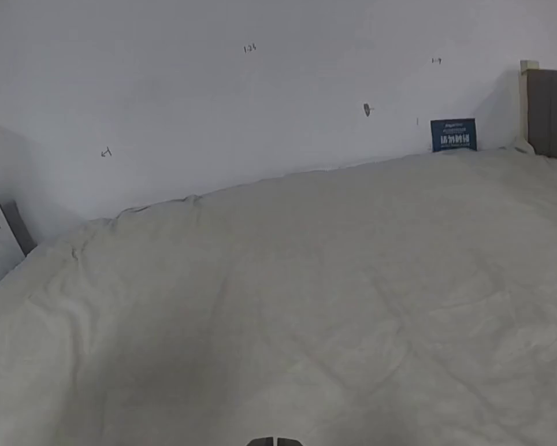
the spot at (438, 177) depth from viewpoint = 31.0 in
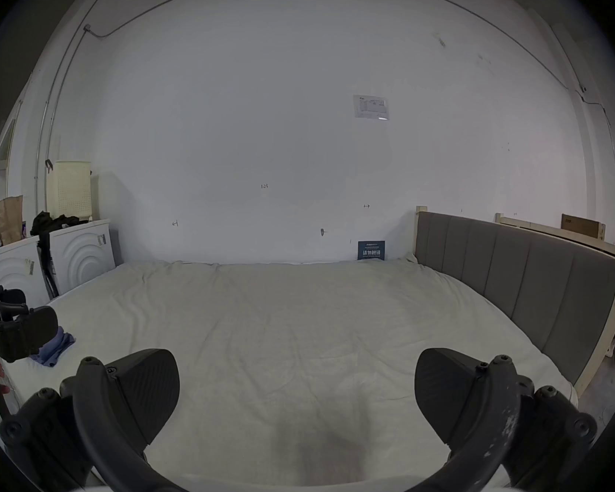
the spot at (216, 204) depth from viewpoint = 47.5 in
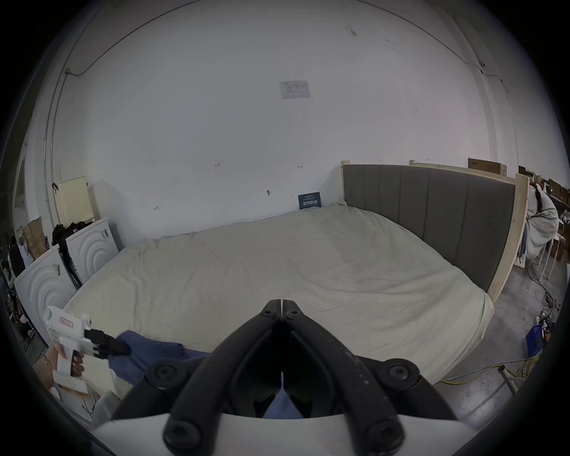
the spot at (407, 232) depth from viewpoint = 22.4 in
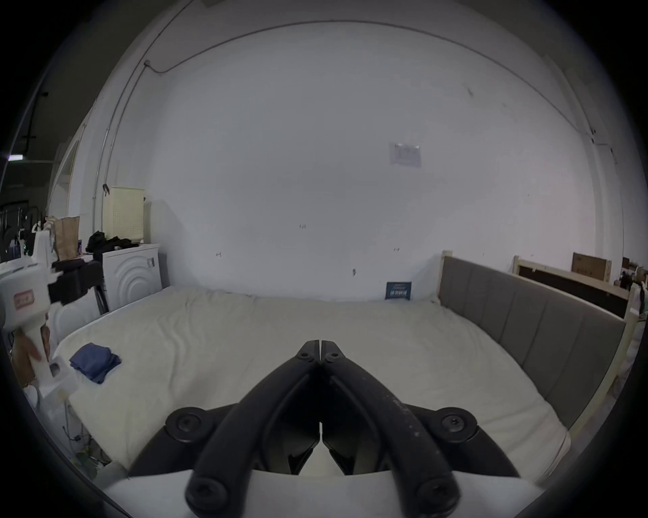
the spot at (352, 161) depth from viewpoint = 44.3 in
